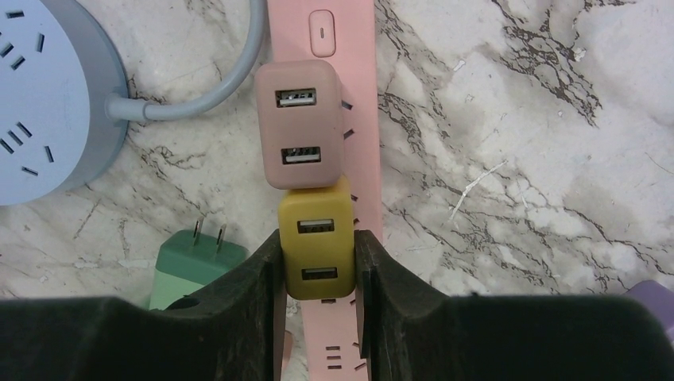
which object is farther from the fingertips, the yellow USB plug near (315, 209) or the pink power strip? just the name please.
=> the pink power strip
In the photo, is the yellow USB plug near (315, 209) right or left of the teal two-prong plug near (197, 257)?
=> right
quick one: in the image, would the teal two-prong plug near (197, 257) go down or up to get to the pink power strip?
=> up
Okay, so there's the teal two-prong plug near (197, 257). Is the yellow USB plug near (315, 209) closer to the camera than that, or farther?
=> closer
